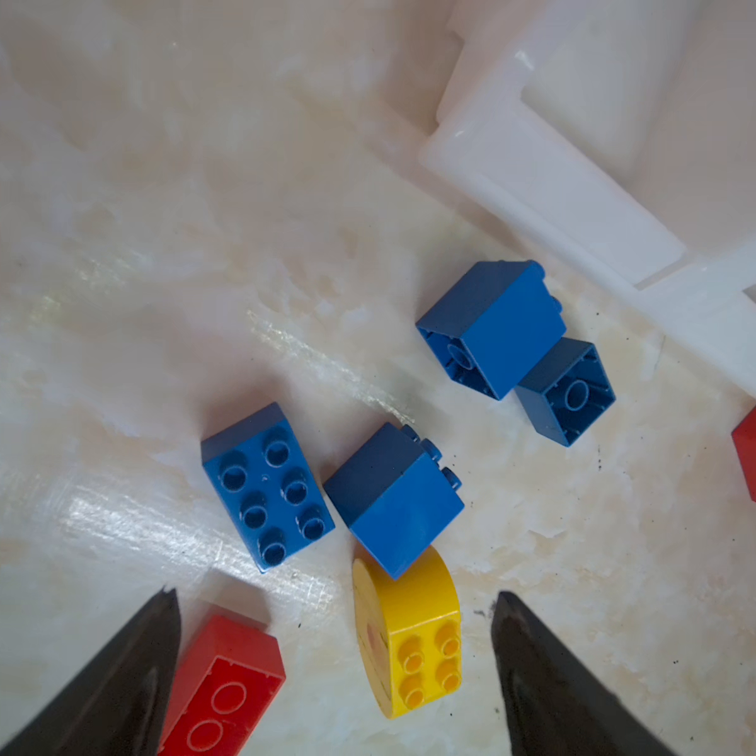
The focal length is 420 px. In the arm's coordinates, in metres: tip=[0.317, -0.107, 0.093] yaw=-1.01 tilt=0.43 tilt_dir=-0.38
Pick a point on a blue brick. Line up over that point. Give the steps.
Blue brick: pixel (392, 494)
Where the gripper would land: (279, 487)
Error right in the picture ≈ 0.039 m
Error up in the picture ≈ -0.004 m
Picture right, in the arm's axes = (cos(yaw), sin(yaw)) = (cos(-1.01), sin(-1.01)) = (0.532, -0.847)
Picture up, in the arm's axes = (-sin(yaw), cos(yaw)) = (0.847, 0.532)
Move = error right × picture right + error up × picture up = 0.039 × (0.532, -0.847) + (-0.004) × (0.847, 0.532) = (0.017, -0.035) m
New position = tip + move = (0.317, -0.107) + (0.017, -0.035) = (0.334, -0.142) m
Distance to move = √(0.017² + (-0.035)²) = 0.039 m
Already lined up (within 0.02 m)? 0.039 ≥ 0.02, so no
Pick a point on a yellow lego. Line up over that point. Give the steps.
Yellow lego: pixel (409, 610)
Where the gripper would land: (279, 487)
Error right in the picture ≈ 0.045 m
Error up in the picture ≈ -0.048 m
Picture right, in the arm's axes = (cos(yaw), sin(yaw)) = (cos(-1.01), sin(-1.01)) = (0.532, -0.847)
Picture up, in the arm's axes = (-sin(yaw), cos(yaw)) = (0.847, 0.532)
Move = error right × picture right + error up × picture up = 0.045 × (0.532, -0.847) + (-0.048) × (0.847, 0.532) = (-0.017, -0.064) m
New position = tip + move = (0.317, -0.107) + (-0.017, -0.064) = (0.300, -0.171) m
Distance to move = √((-0.017)² + (-0.064)²) = 0.066 m
Already lined up (within 0.02 m)? 0.066 ≥ 0.02, so no
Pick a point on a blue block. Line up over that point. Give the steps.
Blue block: pixel (492, 326)
Where the gripper would land: (279, 487)
Error right in the picture ≈ 0.075 m
Error up in the picture ≈ 0.051 m
Picture right, in the arm's axes = (cos(yaw), sin(yaw)) = (cos(-1.01), sin(-1.01)) = (0.532, -0.847)
Picture up, in the arm's axes = (-sin(yaw), cos(yaw)) = (0.847, 0.532)
Move = error right × picture right + error up × picture up = 0.075 × (0.532, -0.847) + 0.051 × (0.847, 0.532) = (0.083, -0.036) m
New position = tip + move = (0.317, -0.107) + (0.083, -0.036) = (0.400, -0.143) m
Distance to move = √(0.083² + (-0.036)²) = 0.090 m
Already lined up (within 0.02 m)? 0.090 ≥ 0.02, so no
